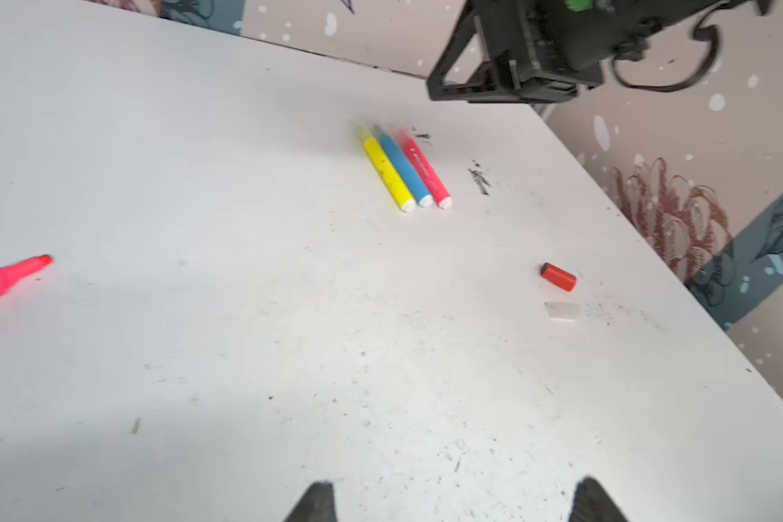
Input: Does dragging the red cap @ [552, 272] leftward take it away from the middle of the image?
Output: No.
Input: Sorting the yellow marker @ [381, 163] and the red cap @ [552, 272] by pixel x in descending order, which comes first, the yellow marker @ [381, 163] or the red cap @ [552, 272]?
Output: The red cap.
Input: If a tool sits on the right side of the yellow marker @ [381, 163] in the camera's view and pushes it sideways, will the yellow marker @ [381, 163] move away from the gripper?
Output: Yes.
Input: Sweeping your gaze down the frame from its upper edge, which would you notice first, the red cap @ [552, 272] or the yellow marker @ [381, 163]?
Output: The yellow marker.
